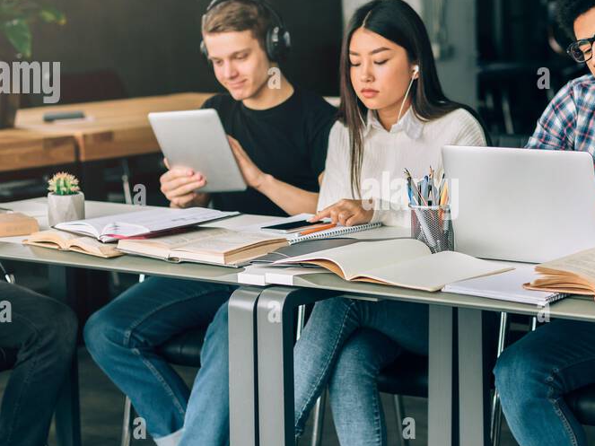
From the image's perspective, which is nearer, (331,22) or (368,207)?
(368,207)

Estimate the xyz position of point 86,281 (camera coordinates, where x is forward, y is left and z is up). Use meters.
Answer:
(4.82, 0.73, -0.20)

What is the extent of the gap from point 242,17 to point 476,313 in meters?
1.20

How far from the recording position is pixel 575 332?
2.58 meters

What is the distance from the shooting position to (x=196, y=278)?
245 centimetres

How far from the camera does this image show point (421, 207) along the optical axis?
8.45 feet

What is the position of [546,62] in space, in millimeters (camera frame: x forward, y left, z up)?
(7101, -1311, 846)

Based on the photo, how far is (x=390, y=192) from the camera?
3.16 m

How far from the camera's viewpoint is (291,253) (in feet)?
8.22

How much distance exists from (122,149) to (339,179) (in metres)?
1.34

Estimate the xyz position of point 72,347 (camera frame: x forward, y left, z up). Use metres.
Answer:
(3.10, 0.50, -0.28)

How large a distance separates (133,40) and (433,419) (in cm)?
431

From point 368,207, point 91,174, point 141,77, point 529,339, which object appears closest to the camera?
point 529,339

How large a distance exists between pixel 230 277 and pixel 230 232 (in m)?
0.31

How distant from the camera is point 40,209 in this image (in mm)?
3252

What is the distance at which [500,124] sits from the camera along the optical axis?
682 centimetres

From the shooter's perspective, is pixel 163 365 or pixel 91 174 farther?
pixel 91 174

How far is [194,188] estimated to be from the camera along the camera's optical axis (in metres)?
3.15

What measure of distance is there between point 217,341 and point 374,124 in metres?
0.66

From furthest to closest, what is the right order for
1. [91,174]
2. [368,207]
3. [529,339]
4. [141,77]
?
1. [141,77]
2. [91,174]
3. [368,207]
4. [529,339]

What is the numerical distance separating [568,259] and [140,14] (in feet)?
15.4

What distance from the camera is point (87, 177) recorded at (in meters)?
4.42
